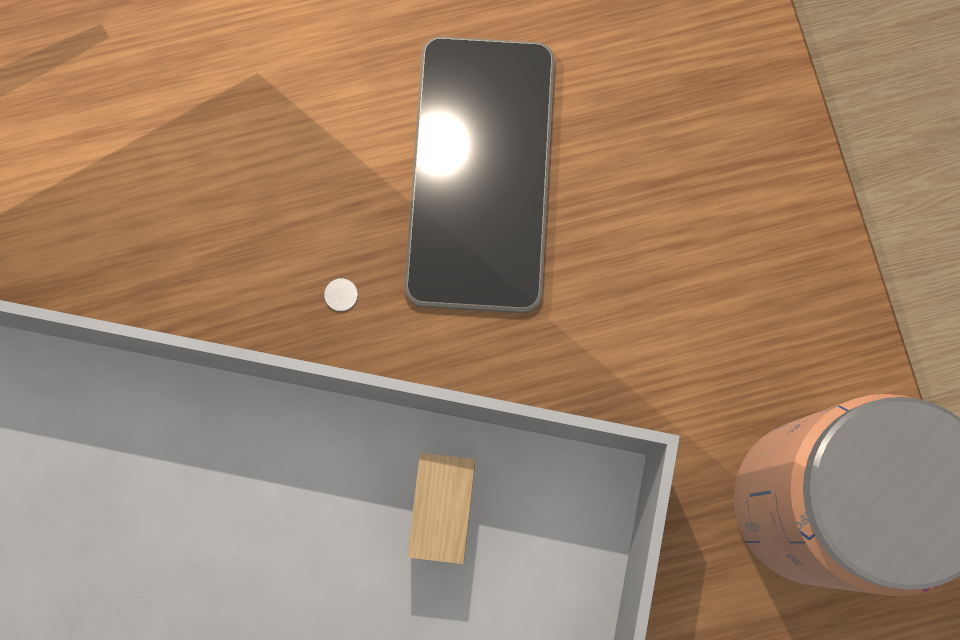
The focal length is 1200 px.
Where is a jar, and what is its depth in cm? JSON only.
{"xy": [857, 497], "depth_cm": 49.5}
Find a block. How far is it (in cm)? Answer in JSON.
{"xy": [441, 508], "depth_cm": 59.7}
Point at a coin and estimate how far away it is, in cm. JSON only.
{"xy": [341, 294], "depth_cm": 65.3}
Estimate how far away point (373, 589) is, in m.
0.624
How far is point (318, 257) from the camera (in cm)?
65.8
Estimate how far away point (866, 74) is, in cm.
152.1
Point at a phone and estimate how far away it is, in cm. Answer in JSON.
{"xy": [480, 175], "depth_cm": 65.8}
